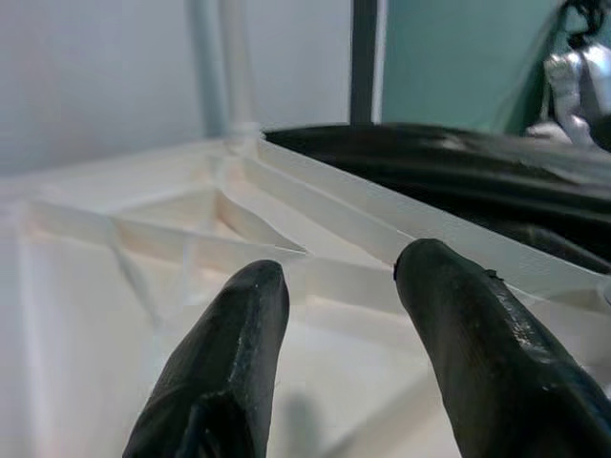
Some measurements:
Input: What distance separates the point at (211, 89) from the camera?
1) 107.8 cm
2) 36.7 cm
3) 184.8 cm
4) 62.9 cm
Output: 4) 62.9 cm
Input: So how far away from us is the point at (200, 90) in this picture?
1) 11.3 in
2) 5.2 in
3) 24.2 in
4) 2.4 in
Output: 3) 24.2 in
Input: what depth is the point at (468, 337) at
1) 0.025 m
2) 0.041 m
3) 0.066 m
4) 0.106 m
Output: 3) 0.066 m
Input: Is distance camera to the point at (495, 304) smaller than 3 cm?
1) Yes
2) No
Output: 2) No
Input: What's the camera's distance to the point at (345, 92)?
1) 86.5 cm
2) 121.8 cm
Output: 1) 86.5 cm
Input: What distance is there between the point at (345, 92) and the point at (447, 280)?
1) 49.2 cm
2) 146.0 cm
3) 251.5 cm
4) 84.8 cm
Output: 4) 84.8 cm
